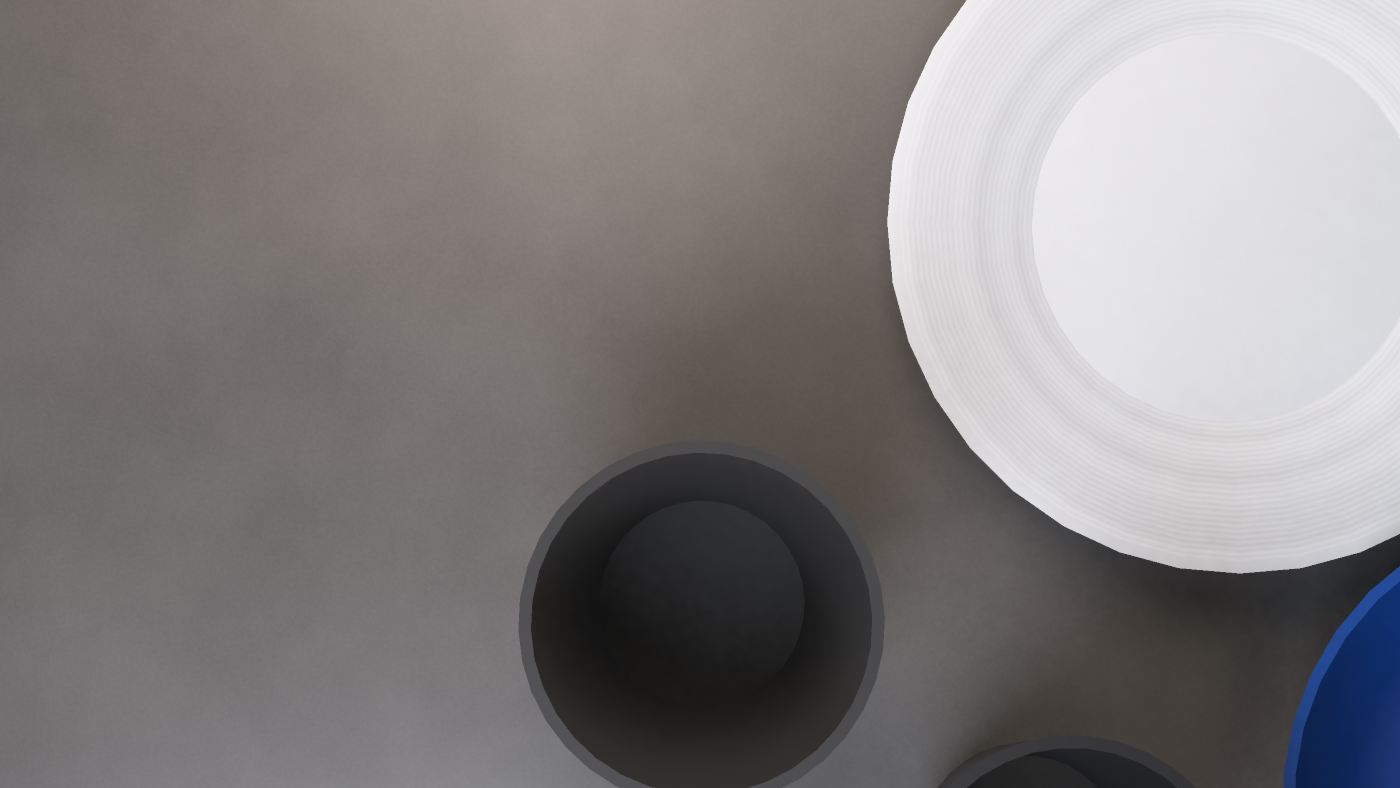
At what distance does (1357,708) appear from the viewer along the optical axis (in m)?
0.67

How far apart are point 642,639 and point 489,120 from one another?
0.15 m

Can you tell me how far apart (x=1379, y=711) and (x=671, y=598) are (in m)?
0.19

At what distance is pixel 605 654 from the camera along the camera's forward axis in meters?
0.68

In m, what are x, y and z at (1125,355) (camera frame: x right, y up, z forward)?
(0.114, 0.010, 0.687)

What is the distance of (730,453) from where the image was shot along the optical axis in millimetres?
609

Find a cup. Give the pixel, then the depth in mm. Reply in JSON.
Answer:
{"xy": [701, 620], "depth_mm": 686}

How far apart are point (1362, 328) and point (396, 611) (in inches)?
10.67

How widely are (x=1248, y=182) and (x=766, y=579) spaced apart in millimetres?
168

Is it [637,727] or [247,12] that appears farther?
[247,12]

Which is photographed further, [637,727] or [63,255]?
[63,255]

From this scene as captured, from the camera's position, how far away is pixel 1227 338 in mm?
687

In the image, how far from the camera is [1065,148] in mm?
688

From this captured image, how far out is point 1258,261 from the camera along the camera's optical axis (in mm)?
687

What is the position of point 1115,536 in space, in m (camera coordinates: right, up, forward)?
(0.109, -0.037, 0.671)

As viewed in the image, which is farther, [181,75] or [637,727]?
[181,75]

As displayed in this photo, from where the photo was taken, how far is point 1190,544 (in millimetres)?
672

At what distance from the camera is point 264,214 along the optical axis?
0.69m
